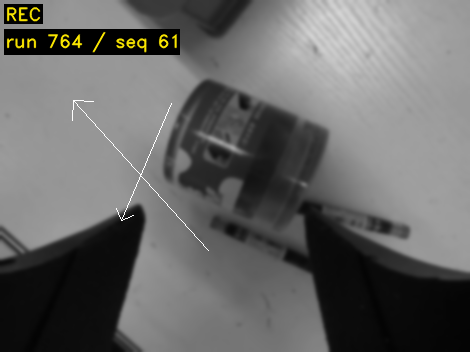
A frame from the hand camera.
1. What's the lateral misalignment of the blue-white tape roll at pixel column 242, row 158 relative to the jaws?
Right: 1 cm
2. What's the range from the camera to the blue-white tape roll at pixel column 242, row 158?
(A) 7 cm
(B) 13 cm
B
